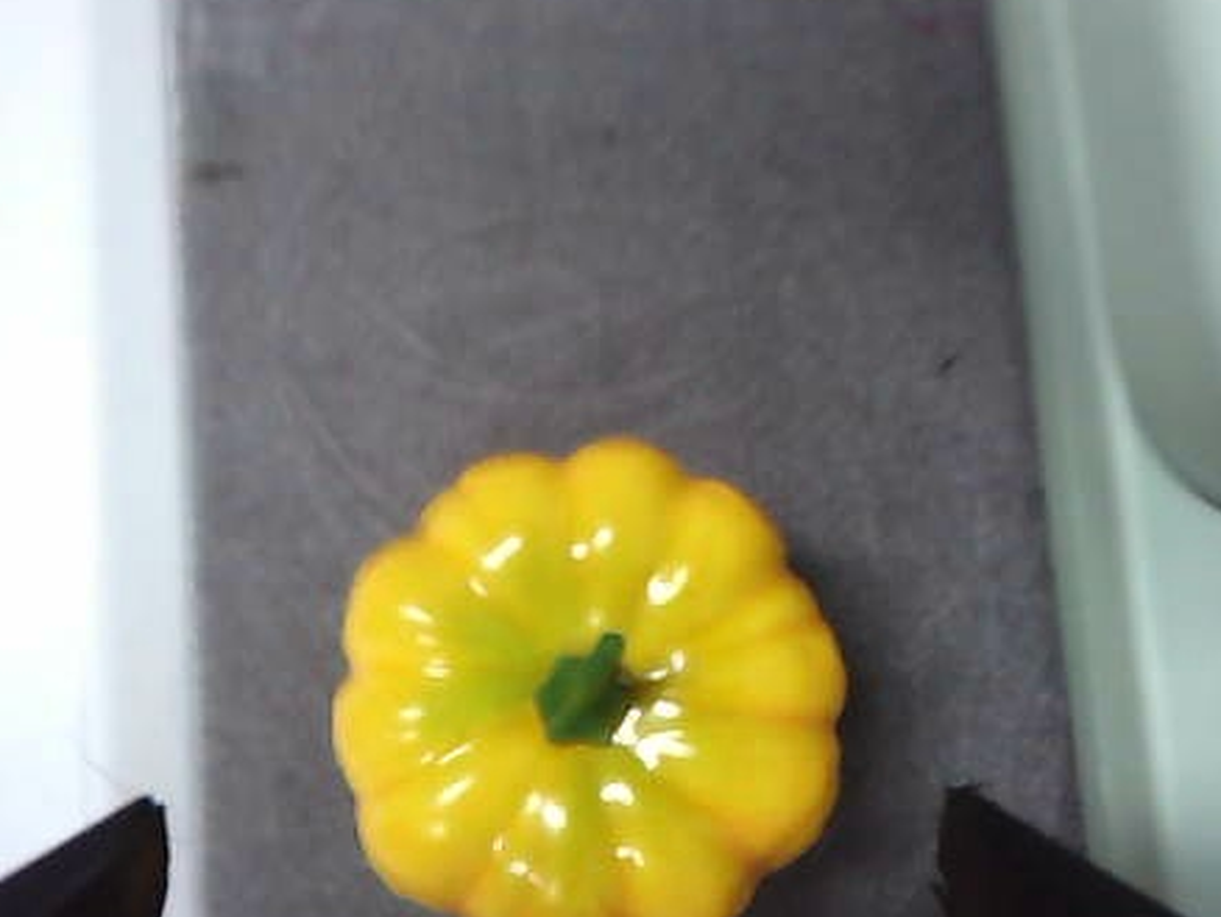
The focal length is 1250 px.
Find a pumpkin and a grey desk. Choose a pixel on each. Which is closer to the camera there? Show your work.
Pumpkin: at (589, 695), depth ≈ 16.6 cm
Grey desk: at (561, 204), depth ≈ 24.0 cm
Depths: 16.6 < 24.0
Answer: pumpkin
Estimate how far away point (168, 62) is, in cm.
24.4
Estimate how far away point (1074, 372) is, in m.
0.188
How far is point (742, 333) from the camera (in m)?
0.238
